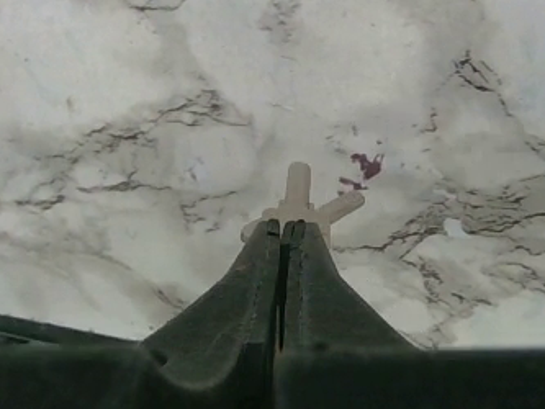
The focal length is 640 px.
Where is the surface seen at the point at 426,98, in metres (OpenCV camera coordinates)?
(0.045, -0.031, 0.185)

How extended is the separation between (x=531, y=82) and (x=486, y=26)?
0.02m

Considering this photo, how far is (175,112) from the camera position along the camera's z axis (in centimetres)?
22.9

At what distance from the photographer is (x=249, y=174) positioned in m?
0.23

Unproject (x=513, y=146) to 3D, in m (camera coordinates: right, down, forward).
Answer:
(0.069, -0.017, 0.180)

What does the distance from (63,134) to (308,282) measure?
0.600 ft

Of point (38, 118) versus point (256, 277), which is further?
point (38, 118)

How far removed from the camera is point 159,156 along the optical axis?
0.24 meters

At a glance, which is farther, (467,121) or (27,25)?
(27,25)

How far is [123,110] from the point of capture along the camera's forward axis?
24.0cm

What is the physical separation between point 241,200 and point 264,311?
14.1cm

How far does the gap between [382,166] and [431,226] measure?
0.03 meters

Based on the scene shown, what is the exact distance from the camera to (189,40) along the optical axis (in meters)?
0.21

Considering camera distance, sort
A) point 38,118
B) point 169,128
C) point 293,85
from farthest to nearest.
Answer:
point 38,118 → point 169,128 → point 293,85

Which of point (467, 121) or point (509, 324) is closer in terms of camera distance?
point (467, 121)

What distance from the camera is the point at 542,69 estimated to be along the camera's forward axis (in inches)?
6.55

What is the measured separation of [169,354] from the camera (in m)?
0.08

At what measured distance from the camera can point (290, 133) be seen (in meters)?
0.21

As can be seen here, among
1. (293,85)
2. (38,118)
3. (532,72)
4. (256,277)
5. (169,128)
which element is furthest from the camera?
(38,118)

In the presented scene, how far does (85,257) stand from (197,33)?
0.12 metres

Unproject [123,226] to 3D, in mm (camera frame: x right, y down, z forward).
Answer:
(-60, 9, 269)

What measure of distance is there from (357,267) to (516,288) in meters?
0.05

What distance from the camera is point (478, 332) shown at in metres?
0.21
